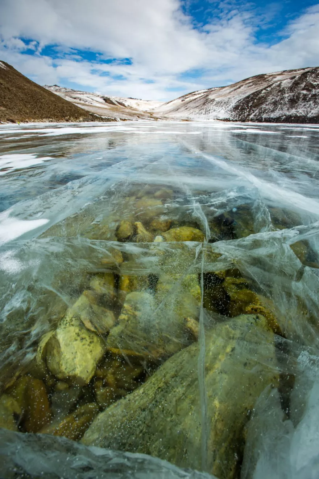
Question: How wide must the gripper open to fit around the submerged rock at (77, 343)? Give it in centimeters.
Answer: 20.3 cm.

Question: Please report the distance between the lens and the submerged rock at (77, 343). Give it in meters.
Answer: 0.925 m.

